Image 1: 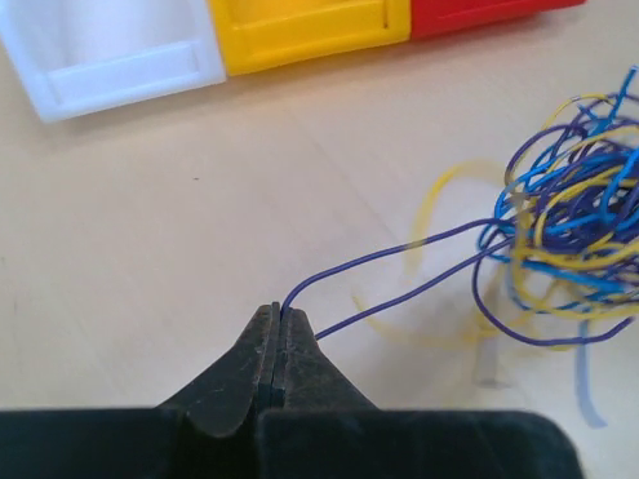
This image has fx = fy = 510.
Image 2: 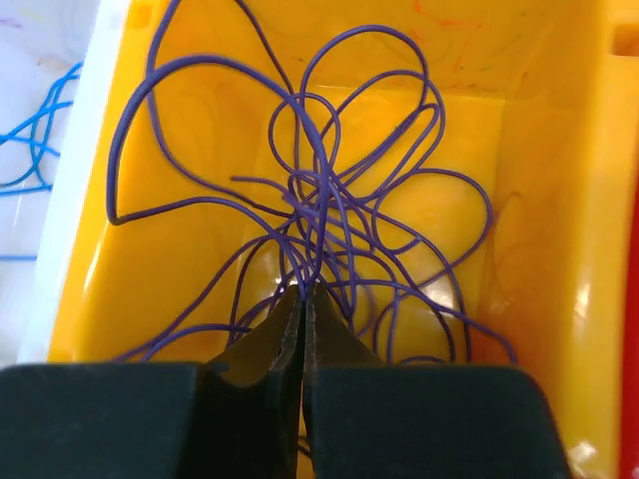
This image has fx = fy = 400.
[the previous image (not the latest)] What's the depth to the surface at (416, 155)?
335 mm
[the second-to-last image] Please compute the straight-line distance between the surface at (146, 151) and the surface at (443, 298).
216 mm
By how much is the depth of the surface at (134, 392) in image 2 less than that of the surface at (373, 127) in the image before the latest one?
309 mm
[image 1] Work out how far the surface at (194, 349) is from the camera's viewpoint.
297 mm
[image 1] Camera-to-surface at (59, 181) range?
332 mm
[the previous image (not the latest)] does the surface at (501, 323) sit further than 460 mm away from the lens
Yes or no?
no
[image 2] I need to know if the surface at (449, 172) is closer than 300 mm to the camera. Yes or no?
yes
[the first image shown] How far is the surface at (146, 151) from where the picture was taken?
338 mm
